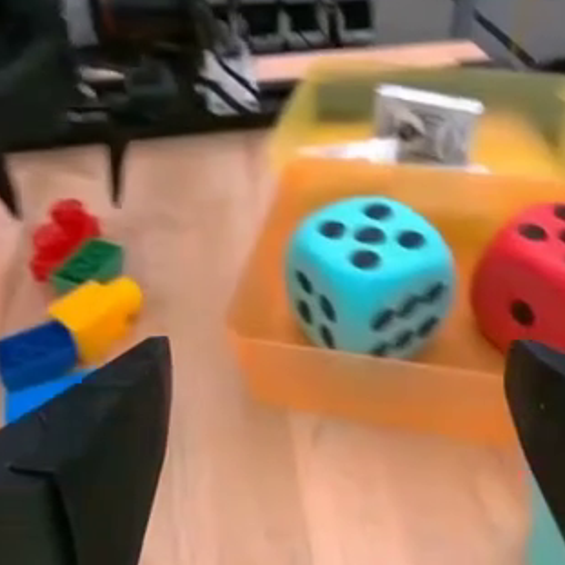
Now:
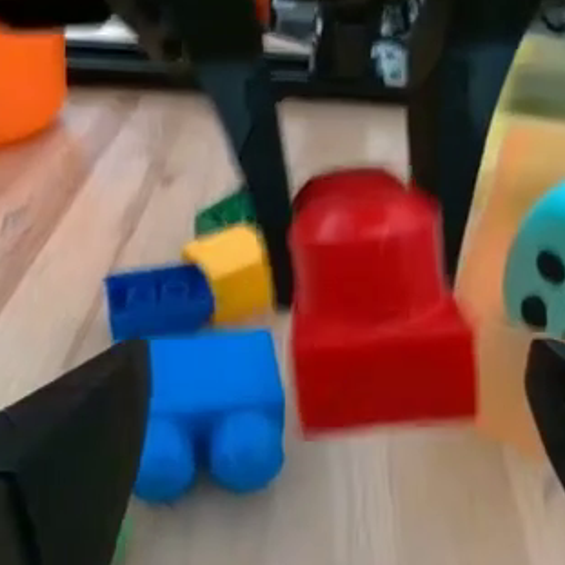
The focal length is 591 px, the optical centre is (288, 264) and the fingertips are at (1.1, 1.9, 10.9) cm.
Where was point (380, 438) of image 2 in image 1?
[202, 420]
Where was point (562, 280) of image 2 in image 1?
[311, 291]
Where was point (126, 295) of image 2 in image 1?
[10, 354]
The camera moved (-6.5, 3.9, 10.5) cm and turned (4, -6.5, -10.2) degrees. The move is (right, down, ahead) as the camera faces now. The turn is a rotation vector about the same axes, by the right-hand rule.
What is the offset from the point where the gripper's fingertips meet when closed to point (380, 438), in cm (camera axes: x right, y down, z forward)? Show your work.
Match in image 1: (202, 420)
Lens distortion: small
Without the rotation = (202, 420) rotated by (-4, 6.5, 10.2) degrees = (238, 451)
Parallax in x = 238 − 380 = -142 px
Pixels from centre = 238 − 288 = -50 px
Depth = (focal length × move right − pixels from centre × move ahead) ÷ parallax = (591 × (-6.5) − (-50) × 10.5) ÷ (-142) = (-3841.5 − (-525)) ÷ (-142) = -3316.5 ÷ (-142) = 23.4 cm
Right of the camera = (x − centre x) × depth ÷ focal length = (380 − 288) × 23.4 ÷ 591 = 3.6 cm
Down from the camera = (y − centre y) × depth ÷ focal length = (438 − 264) × 23.4 ÷ 591 = 6.9 cm
From the fingertips = (right, down, depth) − fingertips = (3.6, 6.9, 23.4) − (1.1, 1.9, 10.9) = (2.5, 5.0, 12.5) cm
If I closed now, would that point be between the fingertips? no
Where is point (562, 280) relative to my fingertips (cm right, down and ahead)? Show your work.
Match in image 1: (311, 291)
Lens distortion: small
Without the rotation = (311, 291) rotated by (-4, 6.5, 10.2) degrees = (370, 343)
Parallax in x = 370 − 562 = -192 px
Pixels from centre = 370 − 288 = 82 px
Depth = (focal length × move right − pixels from centre × move ahead) ÷ parallax = (591 × (-6.5) − 82 × 10.5) ÷ (-192) = (-3841.5 − 861) ÷ (-192) = -4702.5 ÷ (-192) = 24.5 cm
Right of the camera = (x − centre x) × depth ÷ focal length = (562 − 288) × 24.5 ÷ 591 = 11.4 cm
Down from the camera = (y − centre y) × depth ÷ focal length = (280 − 264) × 24.5 ÷ 591 = 0.7 cm
From the fingertips = (right, down, depth) − fingertips = (11.4, 0.7, 24.5) − (1.1, 1.9, 10.9) = (10.3, -1.2, 13.6) cm
If I closed now, would that point be between the fingertips? no
